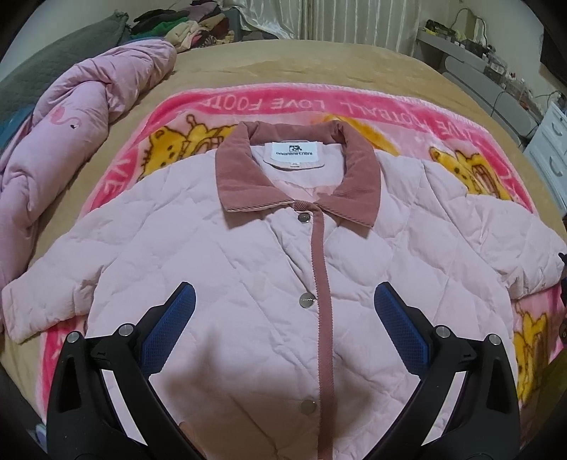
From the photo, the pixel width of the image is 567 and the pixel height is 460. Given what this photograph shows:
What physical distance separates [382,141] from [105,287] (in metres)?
0.489

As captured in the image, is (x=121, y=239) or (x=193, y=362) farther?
(x=121, y=239)

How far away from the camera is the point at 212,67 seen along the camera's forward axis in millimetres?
716

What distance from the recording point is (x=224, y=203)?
24.4cm

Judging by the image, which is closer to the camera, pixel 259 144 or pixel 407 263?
pixel 407 263

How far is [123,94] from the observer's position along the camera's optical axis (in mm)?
478

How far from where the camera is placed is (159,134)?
36.8 centimetres

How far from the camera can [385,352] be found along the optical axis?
156 mm

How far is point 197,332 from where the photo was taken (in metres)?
0.176

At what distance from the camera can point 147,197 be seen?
0.869 feet

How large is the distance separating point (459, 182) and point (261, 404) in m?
0.372

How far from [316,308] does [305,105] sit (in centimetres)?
41.8

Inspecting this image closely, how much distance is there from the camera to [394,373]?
143 millimetres

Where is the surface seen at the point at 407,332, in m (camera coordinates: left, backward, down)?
(-0.051, -0.072, 0.044)

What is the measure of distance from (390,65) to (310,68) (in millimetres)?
478

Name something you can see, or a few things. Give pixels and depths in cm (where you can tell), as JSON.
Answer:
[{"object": "rumpled pink duvet", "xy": [71, 149]}, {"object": "quilted pink jacket", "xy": [248, 283], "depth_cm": 20.2}]

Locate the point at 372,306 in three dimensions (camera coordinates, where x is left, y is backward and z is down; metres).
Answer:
(-0.085, -0.186, 0.077)

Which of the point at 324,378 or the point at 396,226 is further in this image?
the point at 396,226
